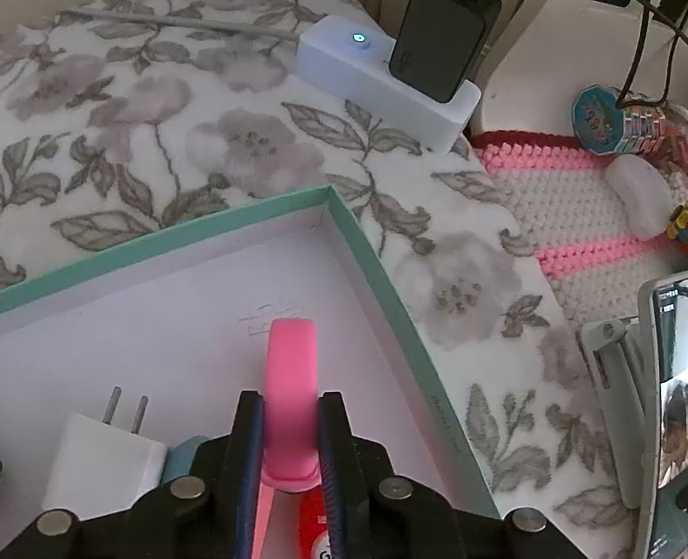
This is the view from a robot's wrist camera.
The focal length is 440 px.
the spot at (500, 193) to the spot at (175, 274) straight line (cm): 20
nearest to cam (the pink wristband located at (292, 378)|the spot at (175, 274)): pink wristband located at (292, 378)
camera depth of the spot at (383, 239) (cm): 23
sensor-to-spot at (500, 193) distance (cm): 26
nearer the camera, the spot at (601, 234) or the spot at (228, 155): spot at (228, 155)
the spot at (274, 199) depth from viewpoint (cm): 19
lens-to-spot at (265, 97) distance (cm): 26
